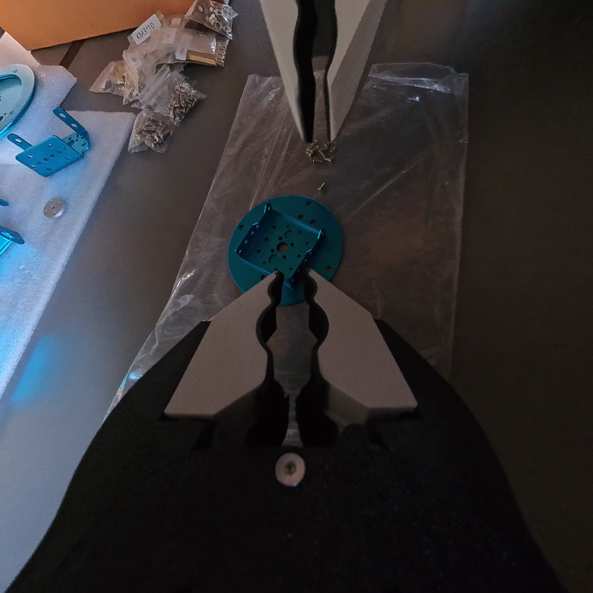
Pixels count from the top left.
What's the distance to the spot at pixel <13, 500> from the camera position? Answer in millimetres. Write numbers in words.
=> one hundred sixty-four millimetres
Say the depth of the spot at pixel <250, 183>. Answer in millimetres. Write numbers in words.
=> one hundred eighty-nine millimetres
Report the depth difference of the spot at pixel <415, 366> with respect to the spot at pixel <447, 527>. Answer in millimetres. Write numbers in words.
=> thirty-five millimetres
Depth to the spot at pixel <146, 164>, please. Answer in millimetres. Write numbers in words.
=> two hundred nineteen millimetres
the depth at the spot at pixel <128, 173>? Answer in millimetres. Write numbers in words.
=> two hundred twenty-one millimetres
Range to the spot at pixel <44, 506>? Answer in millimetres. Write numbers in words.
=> one hundred fifty-eight millimetres
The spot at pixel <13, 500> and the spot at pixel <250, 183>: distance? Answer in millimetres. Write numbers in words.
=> two hundred sixty-nine millimetres
